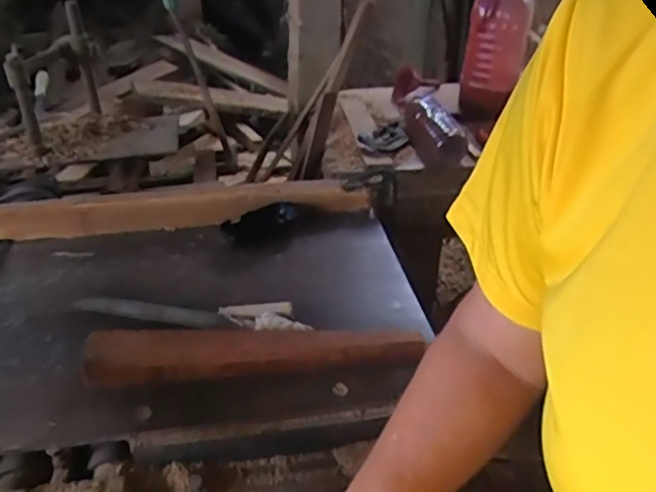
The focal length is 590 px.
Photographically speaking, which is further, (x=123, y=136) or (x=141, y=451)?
(x=123, y=136)

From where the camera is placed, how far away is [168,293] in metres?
0.730

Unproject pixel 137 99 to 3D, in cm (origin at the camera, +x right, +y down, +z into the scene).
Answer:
(-86.3, -66.7, 258.8)

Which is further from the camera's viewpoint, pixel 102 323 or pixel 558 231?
pixel 102 323

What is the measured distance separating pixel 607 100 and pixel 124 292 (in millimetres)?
620

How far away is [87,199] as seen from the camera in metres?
0.823

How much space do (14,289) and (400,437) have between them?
563 mm

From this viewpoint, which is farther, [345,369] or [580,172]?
[345,369]

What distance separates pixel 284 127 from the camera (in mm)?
1745

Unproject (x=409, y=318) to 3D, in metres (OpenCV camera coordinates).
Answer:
(0.092, 0.083, 0.678)

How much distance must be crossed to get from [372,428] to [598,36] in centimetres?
44.6

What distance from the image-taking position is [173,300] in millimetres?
714

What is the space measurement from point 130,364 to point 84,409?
0.206 ft

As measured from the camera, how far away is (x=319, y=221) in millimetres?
851

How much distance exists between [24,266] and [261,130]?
223.4 cm

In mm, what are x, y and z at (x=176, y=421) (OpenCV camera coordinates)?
(-150, 174, 567)

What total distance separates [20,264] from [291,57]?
1.155 meters

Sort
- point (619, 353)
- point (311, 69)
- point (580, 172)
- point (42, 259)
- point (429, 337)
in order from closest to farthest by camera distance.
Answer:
point (619, 353), point (580, 172), point (429, 337), point (42, 259), point (311, 69)

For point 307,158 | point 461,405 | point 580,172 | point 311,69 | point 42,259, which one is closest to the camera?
point 580,172

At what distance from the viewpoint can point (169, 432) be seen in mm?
562

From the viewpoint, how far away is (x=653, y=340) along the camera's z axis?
207mm

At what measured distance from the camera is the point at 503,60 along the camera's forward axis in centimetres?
149.5

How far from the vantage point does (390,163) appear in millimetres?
1341
